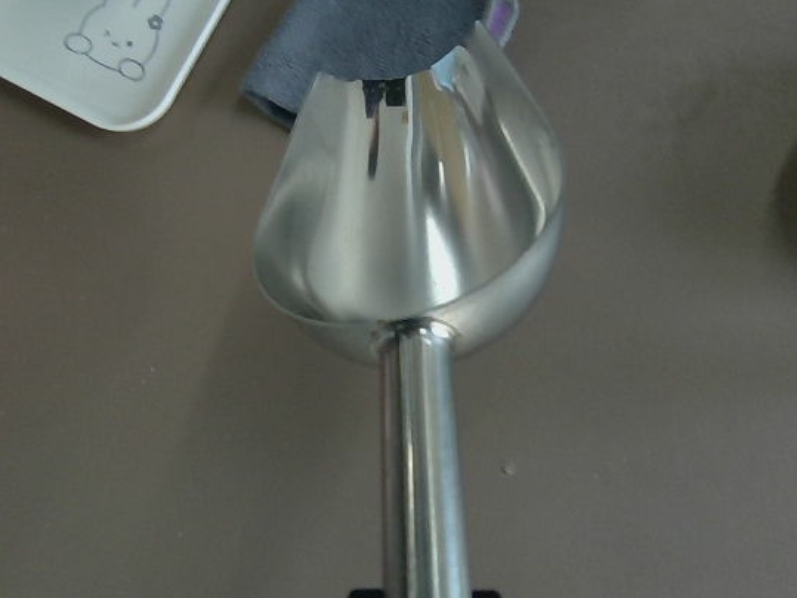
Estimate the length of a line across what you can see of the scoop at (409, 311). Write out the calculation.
True size ≈ 5.7 cm
Edge pixels: (257, 275), (497, 333)
Size in pixels = √((497 − 257)² + (333 − 275)²) = 247 px
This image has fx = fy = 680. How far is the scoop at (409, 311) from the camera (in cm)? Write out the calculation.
Distance from the camera = focal length × true size ÷ size in pixels = 680 × 5.7 ÷ 247 = 15.7 cm
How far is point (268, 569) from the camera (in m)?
0.384
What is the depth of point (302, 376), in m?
0.395
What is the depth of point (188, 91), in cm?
42.8
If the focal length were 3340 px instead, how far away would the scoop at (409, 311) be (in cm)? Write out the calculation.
Distance from the camera = focal length × true size ÷ size in pixels = 3340 × 5.7 ÷ 247 = 77.1 cm
